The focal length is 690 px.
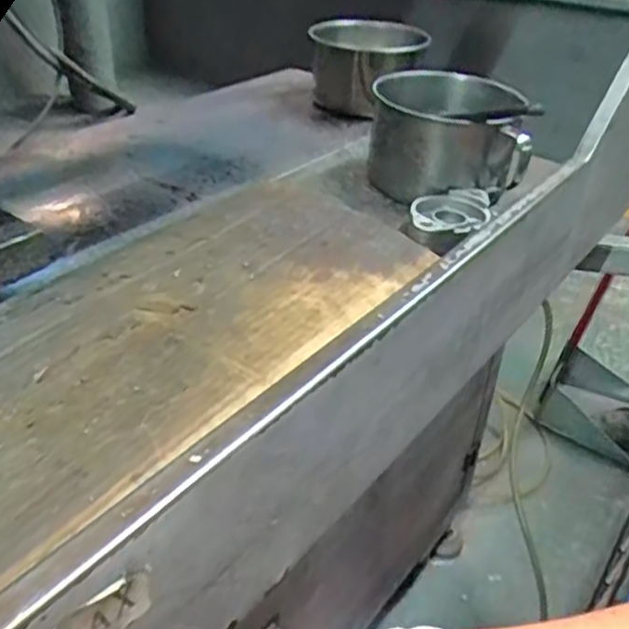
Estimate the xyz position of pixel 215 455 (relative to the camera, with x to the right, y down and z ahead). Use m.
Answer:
(-0.046, 0.066, 0.321)

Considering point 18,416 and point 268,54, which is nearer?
point 18,416

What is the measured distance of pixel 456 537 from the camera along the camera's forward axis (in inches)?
51.45

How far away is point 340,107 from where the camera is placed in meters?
0.836

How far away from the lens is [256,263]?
0.478 meters

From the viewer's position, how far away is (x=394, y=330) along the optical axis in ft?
1.417

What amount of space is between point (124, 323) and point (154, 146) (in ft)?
1.178

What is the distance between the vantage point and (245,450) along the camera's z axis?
1.110 ft

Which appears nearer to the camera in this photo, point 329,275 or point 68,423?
point 68,423

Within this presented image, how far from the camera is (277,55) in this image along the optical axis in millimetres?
1211

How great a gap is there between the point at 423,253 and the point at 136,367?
9.20 inches

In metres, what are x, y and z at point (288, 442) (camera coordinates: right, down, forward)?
(-0.014, 0.069, 0.373)

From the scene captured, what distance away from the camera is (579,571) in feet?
4.390

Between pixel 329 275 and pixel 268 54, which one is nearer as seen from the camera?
pixel 329 275

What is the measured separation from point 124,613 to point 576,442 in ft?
4.729

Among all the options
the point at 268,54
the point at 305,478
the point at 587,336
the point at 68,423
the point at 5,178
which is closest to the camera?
the point at 68,423

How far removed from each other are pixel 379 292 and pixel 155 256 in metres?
0.158

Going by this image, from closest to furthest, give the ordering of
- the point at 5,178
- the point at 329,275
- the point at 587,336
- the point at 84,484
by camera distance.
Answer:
the point at 84,484 → the point at 329,275 → the point at 5,178 → the point at 587,336

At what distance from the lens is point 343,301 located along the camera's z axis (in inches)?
18.00

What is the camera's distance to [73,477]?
0.324m

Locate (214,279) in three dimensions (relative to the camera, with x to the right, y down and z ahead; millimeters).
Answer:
(-67, -23, 461)

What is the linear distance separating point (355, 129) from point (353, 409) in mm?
458

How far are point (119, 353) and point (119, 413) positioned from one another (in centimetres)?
5.0
